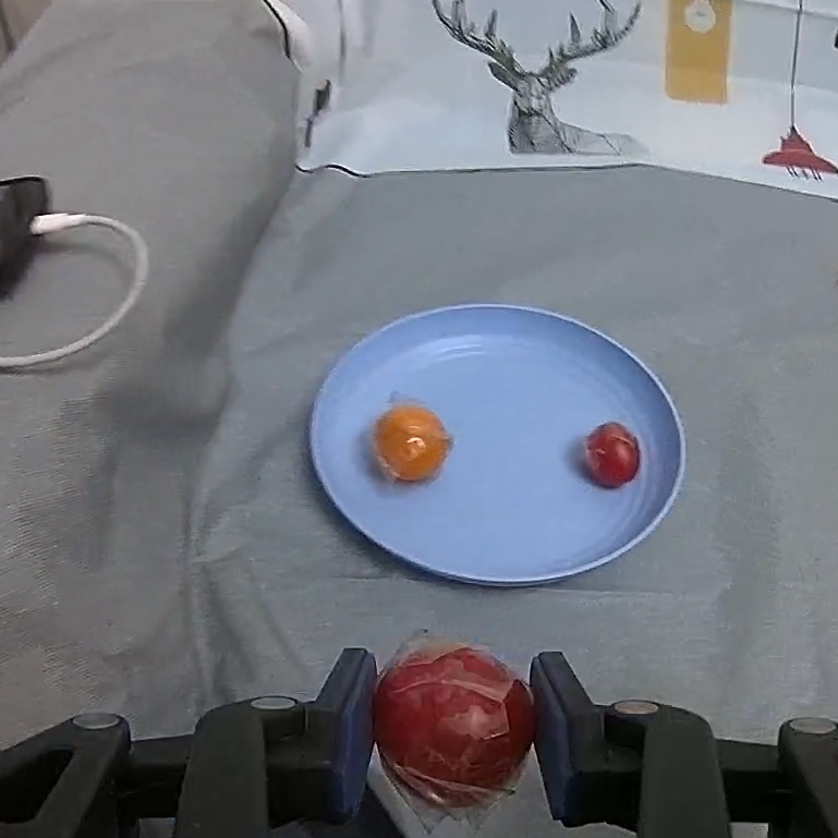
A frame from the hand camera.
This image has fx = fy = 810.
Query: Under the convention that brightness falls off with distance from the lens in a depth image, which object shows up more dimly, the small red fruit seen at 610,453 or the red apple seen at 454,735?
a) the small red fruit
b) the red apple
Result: a) the small red fruit
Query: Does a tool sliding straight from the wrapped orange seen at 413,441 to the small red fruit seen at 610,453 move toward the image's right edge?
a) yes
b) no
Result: a) yes
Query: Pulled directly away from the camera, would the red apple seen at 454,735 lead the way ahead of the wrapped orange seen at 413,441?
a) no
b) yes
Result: a) no
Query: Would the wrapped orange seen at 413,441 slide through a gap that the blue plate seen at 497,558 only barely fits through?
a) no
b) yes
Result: b) yes
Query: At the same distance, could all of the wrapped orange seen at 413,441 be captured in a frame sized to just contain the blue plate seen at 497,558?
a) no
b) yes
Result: b) yes
